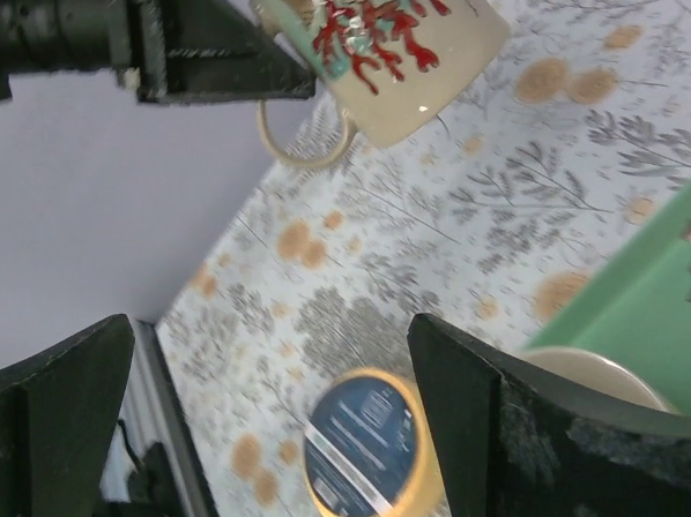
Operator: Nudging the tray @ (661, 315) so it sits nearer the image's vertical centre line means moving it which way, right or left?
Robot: Left
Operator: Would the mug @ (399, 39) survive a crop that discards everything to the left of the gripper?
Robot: Yes
